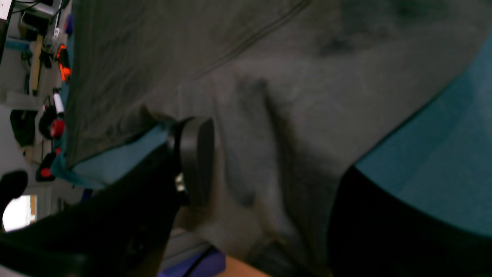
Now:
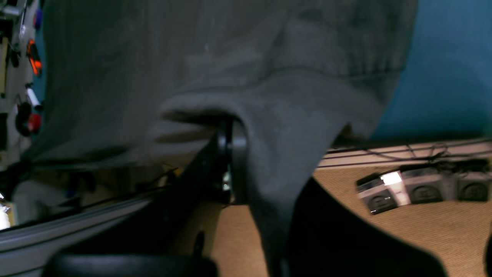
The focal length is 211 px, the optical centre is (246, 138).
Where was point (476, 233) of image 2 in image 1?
out of view
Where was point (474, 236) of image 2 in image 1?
out of view
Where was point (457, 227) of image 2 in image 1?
out of view
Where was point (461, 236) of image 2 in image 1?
out of view
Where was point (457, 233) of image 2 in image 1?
out of view
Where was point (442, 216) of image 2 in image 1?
out of view
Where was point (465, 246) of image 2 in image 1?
out of view
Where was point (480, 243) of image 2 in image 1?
out of view
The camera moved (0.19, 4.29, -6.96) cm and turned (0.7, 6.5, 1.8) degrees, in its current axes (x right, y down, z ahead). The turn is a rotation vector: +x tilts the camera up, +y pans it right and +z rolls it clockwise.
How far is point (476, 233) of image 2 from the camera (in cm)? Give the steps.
Match in image 1: out of view, so can't triangulate
Estimated depth ≈ 65.1 cm
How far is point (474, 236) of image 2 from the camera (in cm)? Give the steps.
Match in image 1: out of view, so can't triangulate
Estimated depth ≈ 65.3 cm
